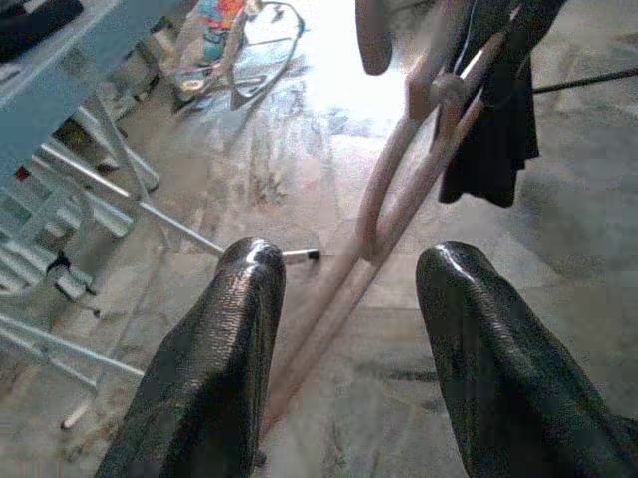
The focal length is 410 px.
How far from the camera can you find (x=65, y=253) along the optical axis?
2.620ft

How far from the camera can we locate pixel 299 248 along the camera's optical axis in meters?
1.127

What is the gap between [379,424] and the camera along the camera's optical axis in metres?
0.797

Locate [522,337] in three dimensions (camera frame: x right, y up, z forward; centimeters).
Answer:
(3.1, -1.5, 6.3)

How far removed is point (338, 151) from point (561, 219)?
0.680m

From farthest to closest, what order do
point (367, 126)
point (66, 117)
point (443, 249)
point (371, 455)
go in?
point (367, 126)
point (371, 455)
point (66, 117)
point (443, 249)

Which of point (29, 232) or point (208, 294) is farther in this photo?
point (29, 232)

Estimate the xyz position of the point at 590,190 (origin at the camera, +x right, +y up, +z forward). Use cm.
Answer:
(60.7, 10.6, 93.2)

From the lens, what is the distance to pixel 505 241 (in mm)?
926

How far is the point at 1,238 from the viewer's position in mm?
1185

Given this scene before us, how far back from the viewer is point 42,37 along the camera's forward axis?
1.455 feet

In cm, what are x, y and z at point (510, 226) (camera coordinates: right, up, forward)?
(43.0, 2.5, 94.4)

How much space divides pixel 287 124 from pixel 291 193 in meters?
0.378

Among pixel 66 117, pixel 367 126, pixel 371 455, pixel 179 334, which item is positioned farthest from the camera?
pixel 367 126

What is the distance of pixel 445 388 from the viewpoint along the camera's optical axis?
85 mm

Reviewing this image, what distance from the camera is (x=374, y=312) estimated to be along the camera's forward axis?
36.75 inches

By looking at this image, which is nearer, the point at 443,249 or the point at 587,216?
the point at 443,249

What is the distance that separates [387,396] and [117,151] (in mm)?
709

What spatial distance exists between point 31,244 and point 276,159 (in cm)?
81.1

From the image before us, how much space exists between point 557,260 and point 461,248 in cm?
90.5

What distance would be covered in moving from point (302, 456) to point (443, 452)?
0.894 feet

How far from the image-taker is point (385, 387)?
32.81 inches

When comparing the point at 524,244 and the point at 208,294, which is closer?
the point at 208,294
